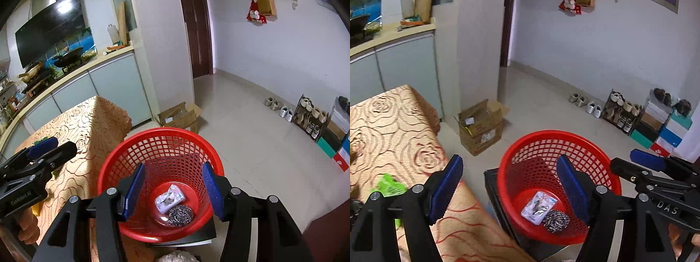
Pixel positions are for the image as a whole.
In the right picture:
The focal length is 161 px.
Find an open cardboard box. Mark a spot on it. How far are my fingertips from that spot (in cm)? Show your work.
Where the fingertips would meet: at (508, 159), depth: about 13.1 cm
Open cardboard box: at (481, 124), depth: about 94.1 cm
Forward = object depth - fingertip depth = 94.1 - 13.1 = 81.0 cm
Right of the fingertips: about -15.8 cm
Down from the fingertips: about 0.9 cm
Total distance = sqrt(forward^2 + right^2 + down^2) = sqrt(81.0^2 + (-15.8)^2 + 0.9^2) = 82.5 cm
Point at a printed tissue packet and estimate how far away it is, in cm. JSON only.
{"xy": [538, 207], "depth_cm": 30.7}
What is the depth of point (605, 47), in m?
1.356
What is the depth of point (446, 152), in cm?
103.0
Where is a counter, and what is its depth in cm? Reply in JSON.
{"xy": [379, 61], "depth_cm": 63.2}
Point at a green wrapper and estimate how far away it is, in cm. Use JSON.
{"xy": [387, 187], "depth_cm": 14.5}
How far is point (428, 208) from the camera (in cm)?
6.1
